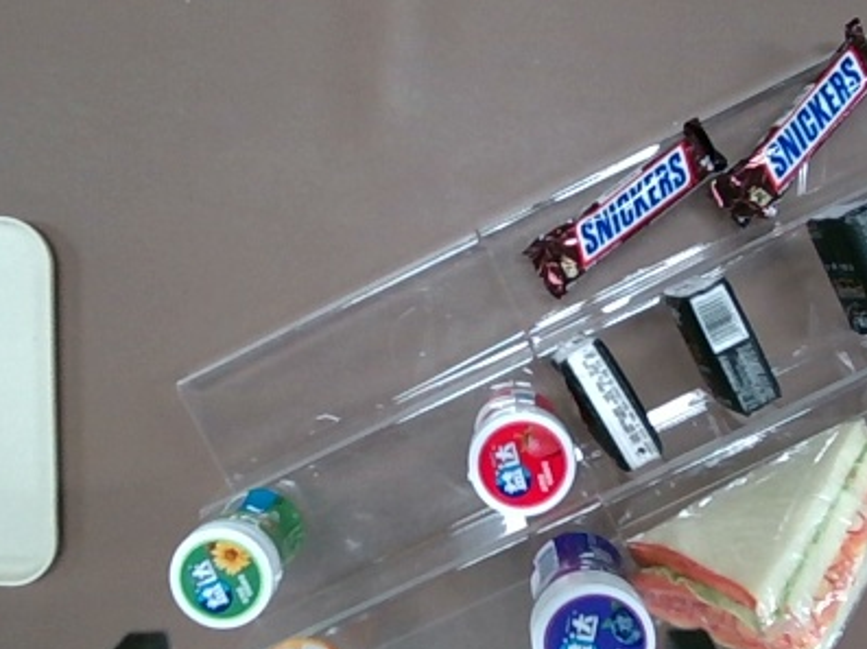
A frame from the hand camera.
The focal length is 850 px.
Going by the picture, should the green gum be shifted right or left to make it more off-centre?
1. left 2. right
1
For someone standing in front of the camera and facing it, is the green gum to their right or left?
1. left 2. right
2
